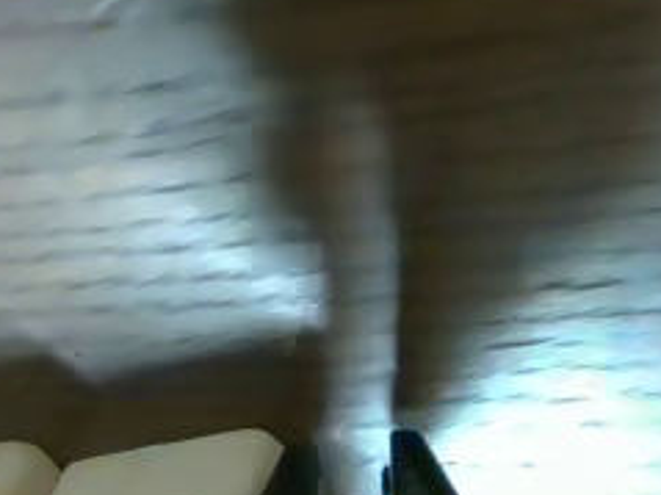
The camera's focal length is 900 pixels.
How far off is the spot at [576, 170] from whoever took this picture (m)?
0.08m
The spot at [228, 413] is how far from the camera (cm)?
11cm
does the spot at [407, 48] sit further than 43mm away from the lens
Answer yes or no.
yes
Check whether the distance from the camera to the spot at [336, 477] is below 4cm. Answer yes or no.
no
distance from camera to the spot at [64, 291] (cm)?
10cm
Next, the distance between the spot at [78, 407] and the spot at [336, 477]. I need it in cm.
4cm
